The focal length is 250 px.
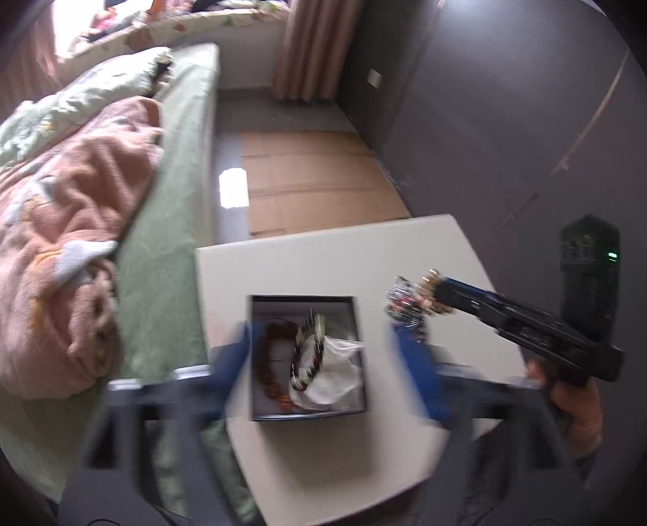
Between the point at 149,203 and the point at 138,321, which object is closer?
the point at 138,321

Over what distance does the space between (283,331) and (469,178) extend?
0.81m

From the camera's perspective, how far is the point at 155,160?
0.34 m

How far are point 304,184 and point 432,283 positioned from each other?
93.4 centimetres

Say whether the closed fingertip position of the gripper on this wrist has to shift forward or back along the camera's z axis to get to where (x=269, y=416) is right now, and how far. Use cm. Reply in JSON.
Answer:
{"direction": "forward", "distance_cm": 5.2}

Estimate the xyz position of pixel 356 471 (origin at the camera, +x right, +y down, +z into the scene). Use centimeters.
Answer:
(3.6, 23.1, 19.6)

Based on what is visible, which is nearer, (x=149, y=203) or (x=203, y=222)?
(x=149, y=203)

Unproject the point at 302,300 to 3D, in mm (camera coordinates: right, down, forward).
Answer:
(-20, 39, 237)

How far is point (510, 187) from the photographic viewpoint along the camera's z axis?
0.57 meters

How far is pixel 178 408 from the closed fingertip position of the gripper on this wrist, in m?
0.09

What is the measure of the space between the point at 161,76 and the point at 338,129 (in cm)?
106.6

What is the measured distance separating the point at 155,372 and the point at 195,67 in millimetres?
1013

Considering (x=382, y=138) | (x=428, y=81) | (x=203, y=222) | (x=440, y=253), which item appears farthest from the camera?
(x=382, y=138)

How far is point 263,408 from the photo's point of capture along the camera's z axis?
21.0 cm

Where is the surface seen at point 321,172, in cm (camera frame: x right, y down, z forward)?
(-1.1, -40.2, 109.8)

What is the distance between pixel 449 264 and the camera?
1.221 ft

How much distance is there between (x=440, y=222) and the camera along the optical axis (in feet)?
1.37

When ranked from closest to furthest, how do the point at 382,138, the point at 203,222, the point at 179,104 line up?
the point at 203,222 < the point at 179,104 < the point at 382,138

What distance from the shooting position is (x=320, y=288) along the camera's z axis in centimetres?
30.8

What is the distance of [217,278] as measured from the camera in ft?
0.93

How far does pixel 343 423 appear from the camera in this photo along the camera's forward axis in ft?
0.74

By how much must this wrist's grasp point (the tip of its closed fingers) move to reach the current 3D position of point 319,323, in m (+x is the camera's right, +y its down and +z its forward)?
(-0.004, 0.029, 0.113)

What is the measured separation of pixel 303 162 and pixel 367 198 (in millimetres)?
349

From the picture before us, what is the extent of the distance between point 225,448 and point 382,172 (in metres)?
1.26

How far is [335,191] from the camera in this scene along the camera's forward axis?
3.439 ft

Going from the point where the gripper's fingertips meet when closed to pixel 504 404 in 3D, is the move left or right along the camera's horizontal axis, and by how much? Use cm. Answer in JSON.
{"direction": "right", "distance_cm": 6.9}

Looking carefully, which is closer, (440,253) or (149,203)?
(149,203)
